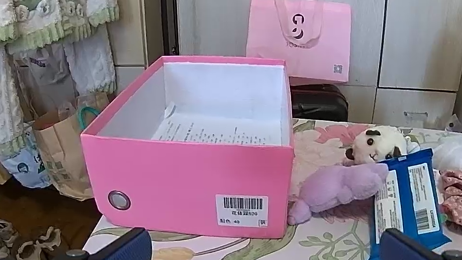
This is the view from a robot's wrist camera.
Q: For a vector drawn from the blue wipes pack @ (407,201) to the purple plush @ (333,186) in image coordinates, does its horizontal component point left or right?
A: left
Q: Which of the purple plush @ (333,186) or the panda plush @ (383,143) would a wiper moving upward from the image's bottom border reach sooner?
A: the purple plush
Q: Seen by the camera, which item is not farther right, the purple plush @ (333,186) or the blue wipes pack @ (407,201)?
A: the purple plush
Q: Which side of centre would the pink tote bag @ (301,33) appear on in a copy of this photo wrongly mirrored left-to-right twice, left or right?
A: right
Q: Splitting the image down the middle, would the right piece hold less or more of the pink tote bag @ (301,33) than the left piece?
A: more
